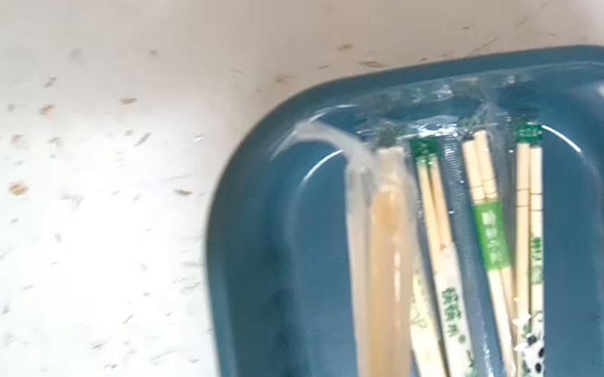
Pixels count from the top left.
camera to point 206,133 distance pls
Answer: roughly 0.224 meters
camera to point 310,11 distance pls
Answer: roughly 0.216 meters
camera to point 59,64 distance pls
Answer: roughly 0.229 meters
camera to point 219,200 distance pls
Answer: roughly 0.163 meters
camera to point 36,105 distance pls
Answer: roughly 0.231 meters
camera to point 8,93 distance pls
Answer: roughly 0.232 meters
